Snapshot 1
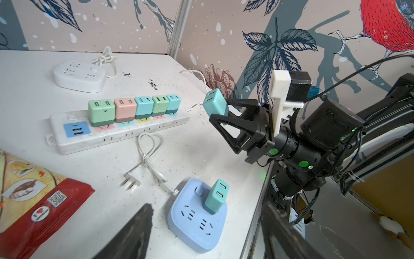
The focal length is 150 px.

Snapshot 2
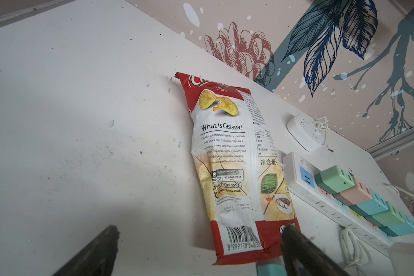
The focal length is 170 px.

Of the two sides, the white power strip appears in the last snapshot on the right.
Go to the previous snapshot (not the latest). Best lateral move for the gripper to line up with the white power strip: left.
